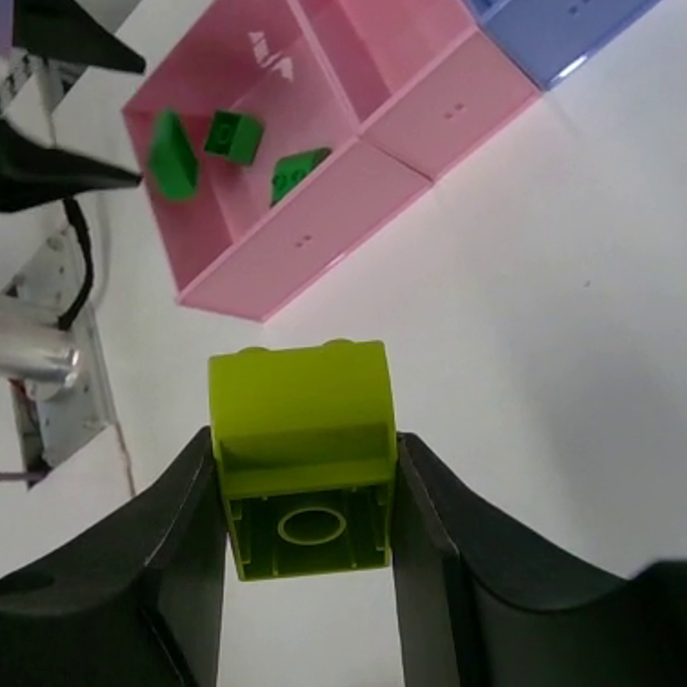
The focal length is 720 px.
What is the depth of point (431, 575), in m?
0.090
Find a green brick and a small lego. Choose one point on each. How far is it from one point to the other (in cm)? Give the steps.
Green brick: pixel (235, 135), depth ~ 48.1 cm
Small lego: pixel (171, 153), depth ~ 45.5 cm
Difference in the image plane ~ 4.2 cm
Depth difference = 48.1 - 45.5 = 2.6 cm
Total distance = sqrt(difference in the image plane**2 + depth difference**2) = sqrt(4.2**2 + 2.6**2) = 4.9 cm
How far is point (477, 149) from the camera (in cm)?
39.2
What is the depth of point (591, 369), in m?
0.337
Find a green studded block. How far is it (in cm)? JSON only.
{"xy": [300, 417], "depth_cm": 12.2}
